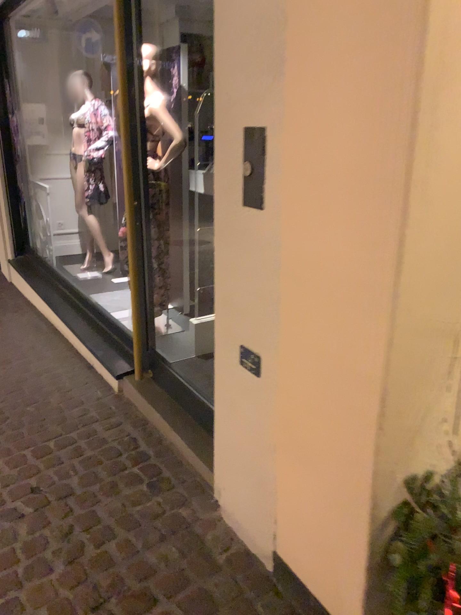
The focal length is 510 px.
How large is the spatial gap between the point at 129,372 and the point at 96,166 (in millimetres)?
2462

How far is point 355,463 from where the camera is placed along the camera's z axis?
118cm

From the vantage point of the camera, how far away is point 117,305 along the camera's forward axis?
353cm

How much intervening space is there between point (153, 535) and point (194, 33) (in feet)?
6.78

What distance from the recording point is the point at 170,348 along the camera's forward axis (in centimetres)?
313

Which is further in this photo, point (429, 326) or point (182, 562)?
point (182, 562)

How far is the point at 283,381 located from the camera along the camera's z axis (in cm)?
141

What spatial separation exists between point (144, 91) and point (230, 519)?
184 cm

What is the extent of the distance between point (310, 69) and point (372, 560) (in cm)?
112

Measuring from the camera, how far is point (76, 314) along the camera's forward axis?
12.2 feet

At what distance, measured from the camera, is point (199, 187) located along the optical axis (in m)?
2.46

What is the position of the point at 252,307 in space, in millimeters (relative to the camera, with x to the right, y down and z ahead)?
(67, 20, 1504)

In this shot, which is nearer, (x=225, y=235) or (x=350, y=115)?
(x=350, y=115)

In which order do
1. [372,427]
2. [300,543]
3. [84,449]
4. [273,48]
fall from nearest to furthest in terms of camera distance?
[372,427]
[273,48]
[300,543]
[84,449]

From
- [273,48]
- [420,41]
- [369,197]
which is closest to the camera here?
[420,41]

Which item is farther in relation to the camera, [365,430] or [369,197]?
[365,430]

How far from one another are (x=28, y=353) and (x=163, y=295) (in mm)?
1333

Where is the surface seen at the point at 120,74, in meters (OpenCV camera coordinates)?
(-0.48, -1.00, 2.24)

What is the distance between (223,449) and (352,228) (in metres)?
1.04

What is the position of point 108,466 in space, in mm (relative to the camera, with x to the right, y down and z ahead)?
(-527, 717, 2207)

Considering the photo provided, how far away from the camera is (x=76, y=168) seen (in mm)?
4633

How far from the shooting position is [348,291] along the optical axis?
1.10m

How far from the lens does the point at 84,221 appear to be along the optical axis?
15.7 feet
